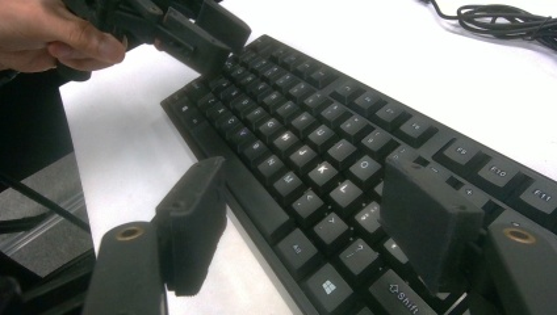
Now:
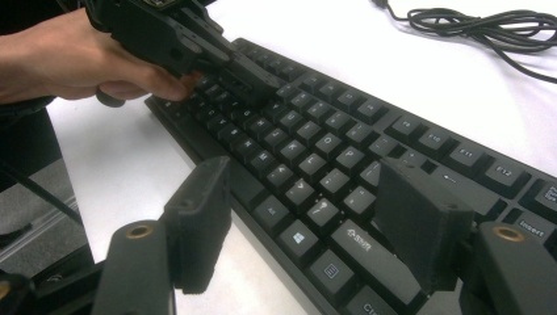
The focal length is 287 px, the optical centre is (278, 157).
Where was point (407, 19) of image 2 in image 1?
[457, 16]
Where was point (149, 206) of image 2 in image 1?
hidden
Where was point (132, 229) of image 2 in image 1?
on the gripper
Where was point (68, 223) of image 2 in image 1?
hidden
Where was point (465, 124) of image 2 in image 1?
[532, 150]
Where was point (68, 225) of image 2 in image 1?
hidden
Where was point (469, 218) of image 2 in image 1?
on the gripper
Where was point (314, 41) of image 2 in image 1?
[346, 40]
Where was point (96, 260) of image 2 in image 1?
hidden
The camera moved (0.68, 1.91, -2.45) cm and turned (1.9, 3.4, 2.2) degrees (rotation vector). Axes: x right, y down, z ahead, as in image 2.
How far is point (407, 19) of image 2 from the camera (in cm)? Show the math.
In image 1: (457, 16)
Lens distortion: small
Corrected for the turn = (457, 16) rotated by (-1.9, -3.4, -2.2) degrees = (427, 26)
Parallax in x = 427 - 407 = 20 px
Pixels from centre = 427 - 278 = 149 px
Depth = (focal length * move right - pixels from centre * move ahead) / parallax = (287 * 0.68 - 149 * (-2.45)) / 20 = (195.16 - (-365.05)) / 20 = 560.21 / 20 = 28.0 cm
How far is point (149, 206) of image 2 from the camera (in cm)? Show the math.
In image 1: hidden, so can't triangulate
Depth: about 21.8 cm
